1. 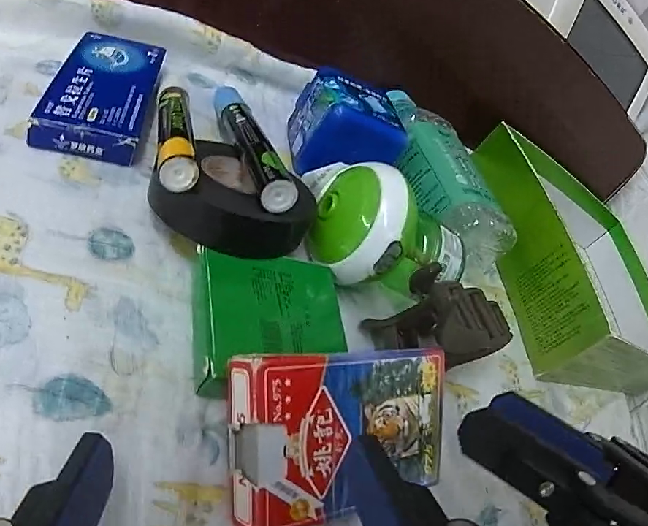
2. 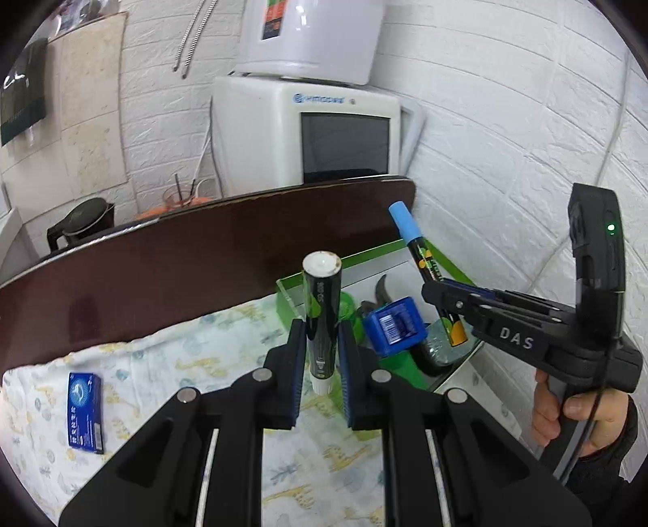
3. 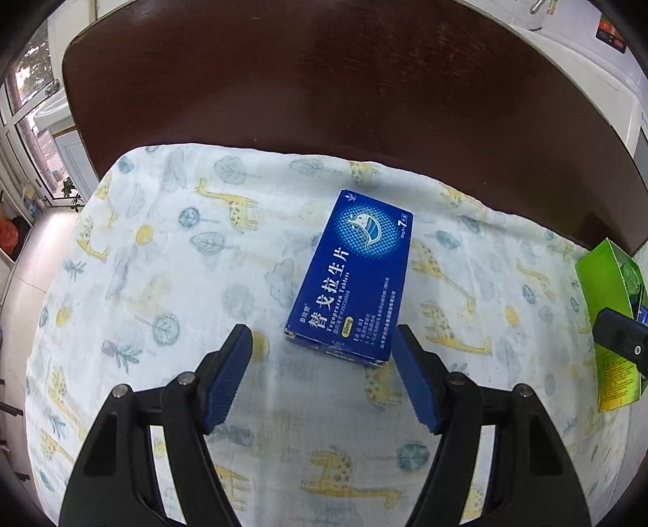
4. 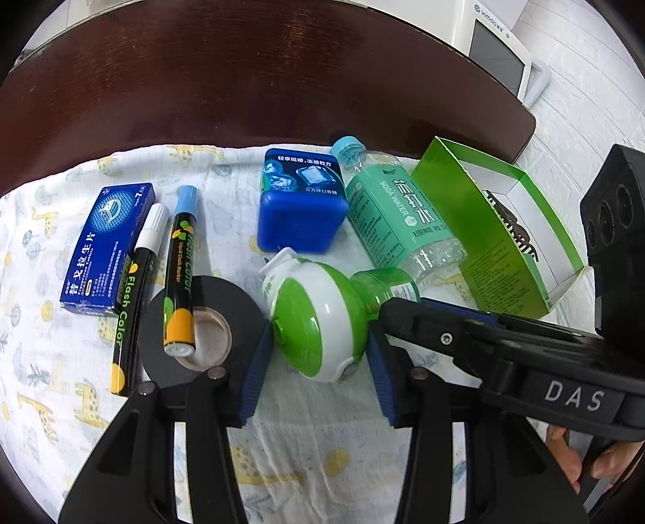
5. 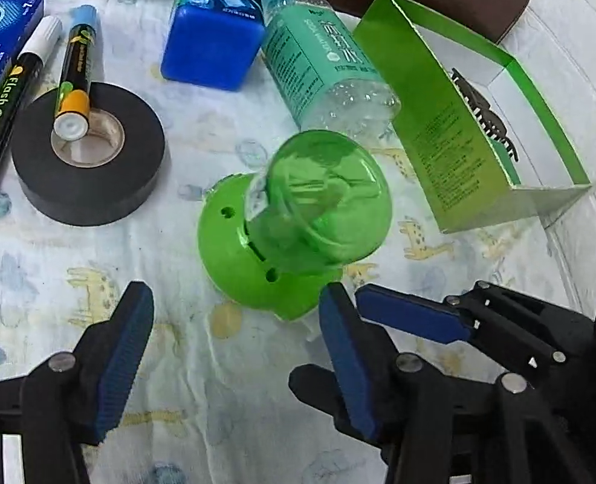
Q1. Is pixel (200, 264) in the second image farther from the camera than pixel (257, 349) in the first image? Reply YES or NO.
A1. YES

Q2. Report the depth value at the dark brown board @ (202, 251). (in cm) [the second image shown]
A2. roughly 23.3 centimeters

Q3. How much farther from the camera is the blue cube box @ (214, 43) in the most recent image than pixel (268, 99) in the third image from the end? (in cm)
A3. 4.9 centimeters

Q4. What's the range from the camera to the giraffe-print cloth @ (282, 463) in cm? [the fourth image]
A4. roughly 10.2 centimeters

